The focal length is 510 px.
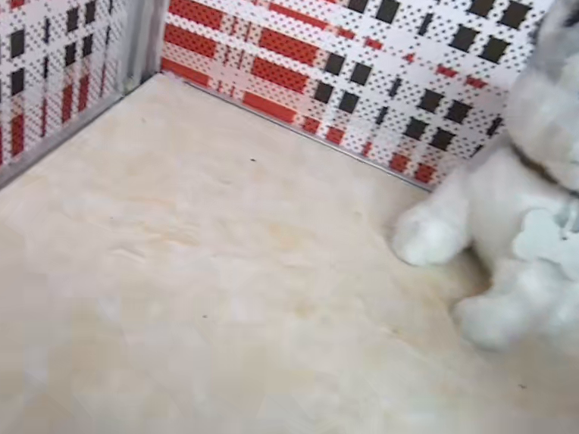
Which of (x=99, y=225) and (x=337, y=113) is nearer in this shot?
(x=99, y=225)

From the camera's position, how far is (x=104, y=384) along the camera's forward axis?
11.12 inches

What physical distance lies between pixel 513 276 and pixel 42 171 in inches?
14.60

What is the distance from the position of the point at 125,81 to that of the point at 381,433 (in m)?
0.478

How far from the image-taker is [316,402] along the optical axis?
1.083 ft

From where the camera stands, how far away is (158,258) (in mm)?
372

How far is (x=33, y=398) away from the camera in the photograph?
0.858ft

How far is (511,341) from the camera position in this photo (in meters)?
0.410

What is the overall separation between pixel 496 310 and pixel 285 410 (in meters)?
0.184

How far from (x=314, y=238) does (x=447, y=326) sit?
0.121 meters

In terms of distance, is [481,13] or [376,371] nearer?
[376,371]

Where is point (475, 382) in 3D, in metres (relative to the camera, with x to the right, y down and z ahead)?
(0.127, 0.110, 0.393)

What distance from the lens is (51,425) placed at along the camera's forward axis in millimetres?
255

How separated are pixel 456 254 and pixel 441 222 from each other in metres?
0.062

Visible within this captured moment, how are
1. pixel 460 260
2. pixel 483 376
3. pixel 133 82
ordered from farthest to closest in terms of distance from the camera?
1. pixel 133 82
2. pixel 460 260
3. pixel 483 376

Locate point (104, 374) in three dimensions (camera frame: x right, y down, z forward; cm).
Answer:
(-11.0, 8.7, 28.8)

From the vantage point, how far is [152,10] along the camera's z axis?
57.1 centimetres

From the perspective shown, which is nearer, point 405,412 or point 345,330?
point 405,412

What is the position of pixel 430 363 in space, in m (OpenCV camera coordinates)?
(0.096, 0.098, 0.392)

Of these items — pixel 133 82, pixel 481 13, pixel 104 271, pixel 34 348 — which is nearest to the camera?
pixel 34 348

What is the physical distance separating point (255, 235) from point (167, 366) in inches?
5.86

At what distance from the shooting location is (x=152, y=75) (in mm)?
616

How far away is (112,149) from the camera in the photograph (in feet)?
1.476
